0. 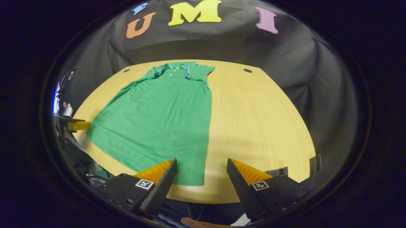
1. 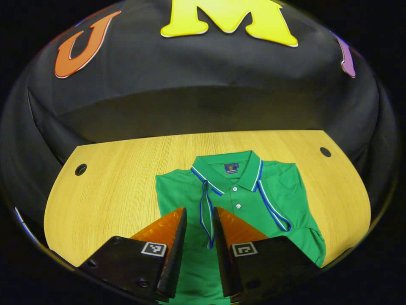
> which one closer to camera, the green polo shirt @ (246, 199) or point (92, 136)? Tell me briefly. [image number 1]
The green polo shirt @ (246, 199) is nearer the lens.
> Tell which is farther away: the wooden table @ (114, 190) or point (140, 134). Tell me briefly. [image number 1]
Farther: point (140, 134)
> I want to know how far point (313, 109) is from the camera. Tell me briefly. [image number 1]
12.8 inches.
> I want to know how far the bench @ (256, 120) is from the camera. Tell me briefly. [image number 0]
Estimated at 9.6 inches.
